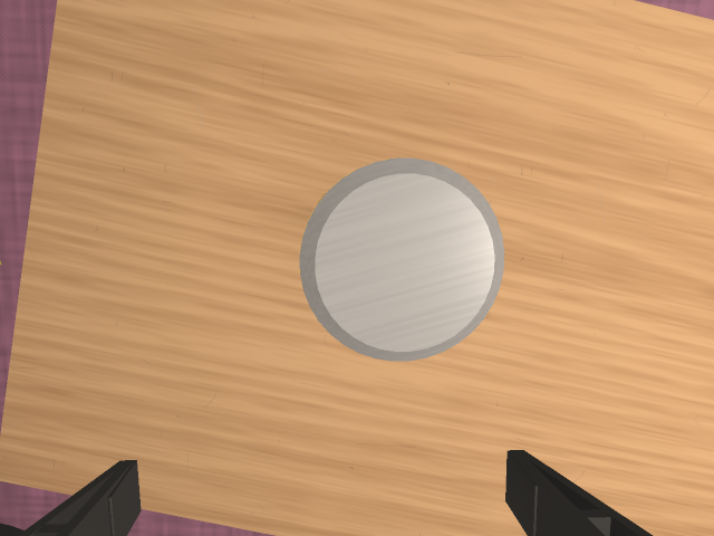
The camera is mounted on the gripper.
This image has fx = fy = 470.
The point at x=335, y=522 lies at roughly 0.27 meters from the camera.
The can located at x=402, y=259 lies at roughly 0.12 meters from the camera.
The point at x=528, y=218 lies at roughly 0.26 meters from the camera.
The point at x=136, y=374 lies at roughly 0.25 meters from the camera.
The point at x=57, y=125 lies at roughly 0.23 meters from the camera.
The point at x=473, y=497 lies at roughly 0.28 meters from the camera.
